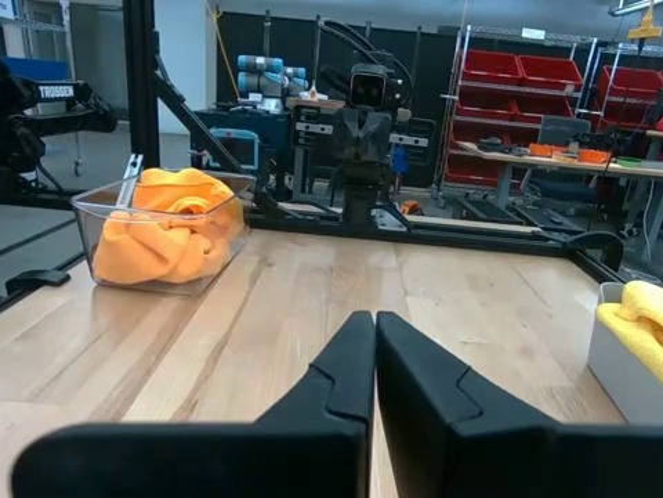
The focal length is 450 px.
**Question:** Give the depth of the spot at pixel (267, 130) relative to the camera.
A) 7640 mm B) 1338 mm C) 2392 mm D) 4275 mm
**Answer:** C

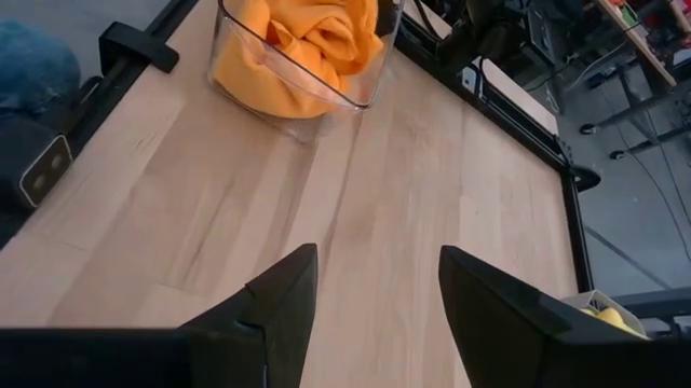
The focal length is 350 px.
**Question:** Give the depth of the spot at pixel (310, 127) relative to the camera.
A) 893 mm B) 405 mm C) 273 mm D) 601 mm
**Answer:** B

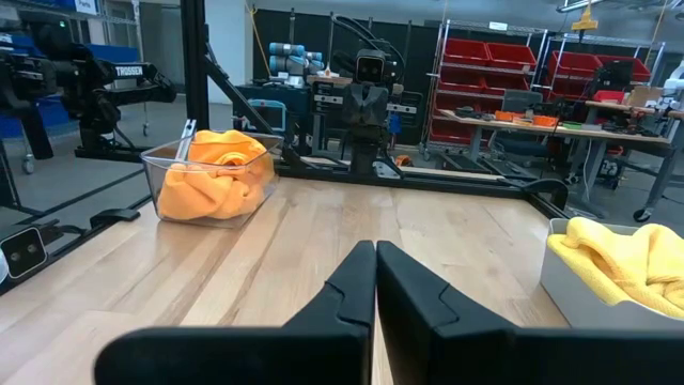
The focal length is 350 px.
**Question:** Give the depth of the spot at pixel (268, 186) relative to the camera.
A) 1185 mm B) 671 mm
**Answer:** B

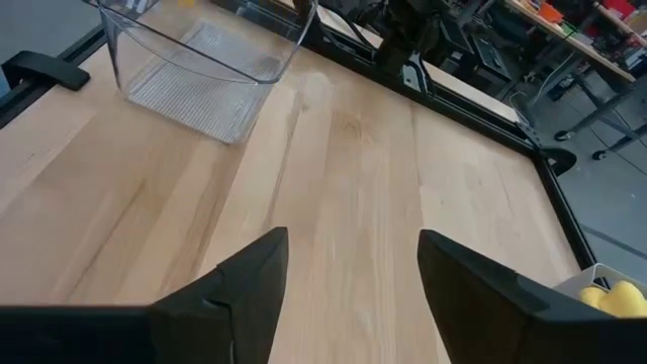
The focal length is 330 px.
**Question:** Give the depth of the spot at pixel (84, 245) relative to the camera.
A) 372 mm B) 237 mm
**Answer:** B

